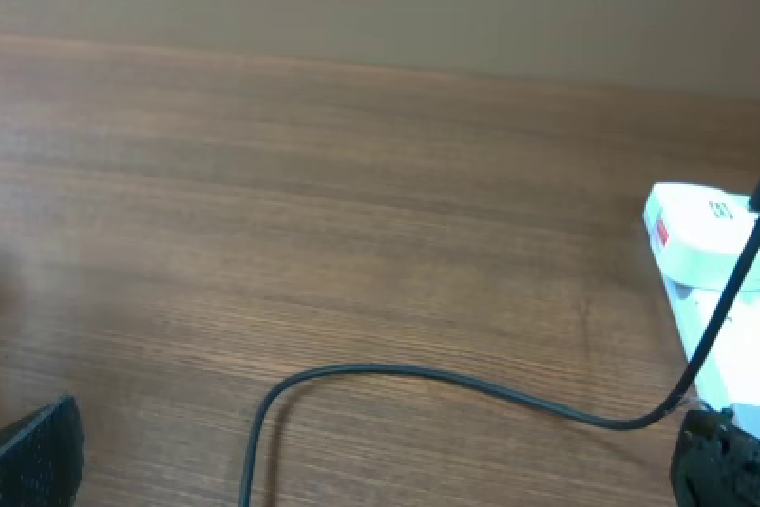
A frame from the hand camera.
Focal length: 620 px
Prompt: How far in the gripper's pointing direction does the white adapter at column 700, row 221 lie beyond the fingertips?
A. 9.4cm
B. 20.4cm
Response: B

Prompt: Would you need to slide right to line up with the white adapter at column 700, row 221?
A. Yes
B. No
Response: A

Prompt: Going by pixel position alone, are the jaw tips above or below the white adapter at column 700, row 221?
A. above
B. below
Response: B

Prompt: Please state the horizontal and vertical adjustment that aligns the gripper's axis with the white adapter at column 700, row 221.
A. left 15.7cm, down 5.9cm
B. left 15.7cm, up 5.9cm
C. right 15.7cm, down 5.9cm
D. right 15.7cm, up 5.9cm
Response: C

